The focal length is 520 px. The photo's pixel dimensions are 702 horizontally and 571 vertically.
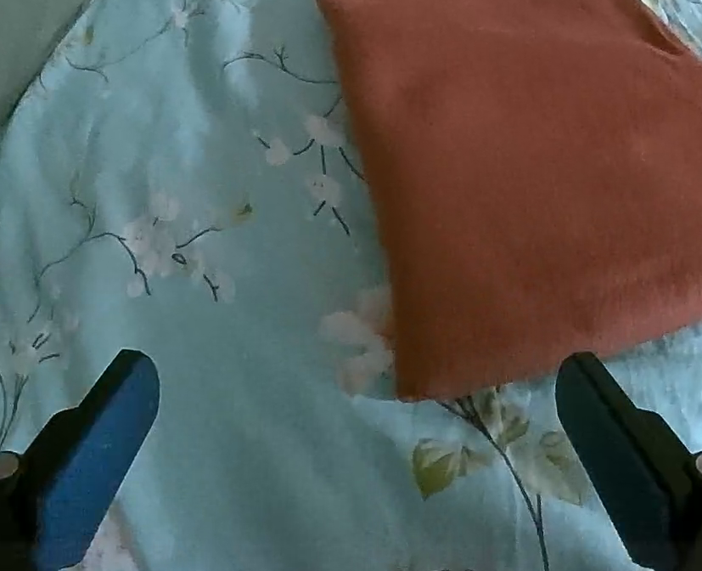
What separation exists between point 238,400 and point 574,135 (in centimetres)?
20.3

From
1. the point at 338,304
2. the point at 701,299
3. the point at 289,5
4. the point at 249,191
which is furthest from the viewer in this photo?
the point at 289,5

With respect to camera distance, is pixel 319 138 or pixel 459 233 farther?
pixel 319 138

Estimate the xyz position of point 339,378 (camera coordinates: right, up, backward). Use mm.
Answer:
(-5, -40, -224)

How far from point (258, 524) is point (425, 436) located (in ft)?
0.253

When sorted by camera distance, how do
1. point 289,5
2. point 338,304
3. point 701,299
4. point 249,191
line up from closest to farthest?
point 701,299
point 338,304
point 249,191
point 289,5

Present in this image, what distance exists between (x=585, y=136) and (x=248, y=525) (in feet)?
0.775

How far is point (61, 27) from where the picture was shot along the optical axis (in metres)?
0.434

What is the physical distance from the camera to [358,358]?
0.228 meters

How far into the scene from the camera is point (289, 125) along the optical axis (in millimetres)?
326

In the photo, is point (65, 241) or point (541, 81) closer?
point (541, 81)

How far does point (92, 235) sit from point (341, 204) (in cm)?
15.9

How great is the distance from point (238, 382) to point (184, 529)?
0.072m

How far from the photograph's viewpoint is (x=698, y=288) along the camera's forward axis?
19.0cm

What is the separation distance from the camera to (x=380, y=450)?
203mm

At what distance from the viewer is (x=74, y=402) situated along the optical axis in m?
0.239

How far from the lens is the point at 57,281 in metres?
0.286

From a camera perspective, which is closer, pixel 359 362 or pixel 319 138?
pixel 359 362

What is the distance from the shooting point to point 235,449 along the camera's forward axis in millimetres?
216

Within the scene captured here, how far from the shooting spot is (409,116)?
0.831 ft

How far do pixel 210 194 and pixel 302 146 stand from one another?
64mm

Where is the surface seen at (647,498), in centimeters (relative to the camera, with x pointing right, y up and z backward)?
(4.9, -3.7, -7.3)

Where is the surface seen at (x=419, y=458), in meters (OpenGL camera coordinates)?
(0.027, -0.069, -0.199)
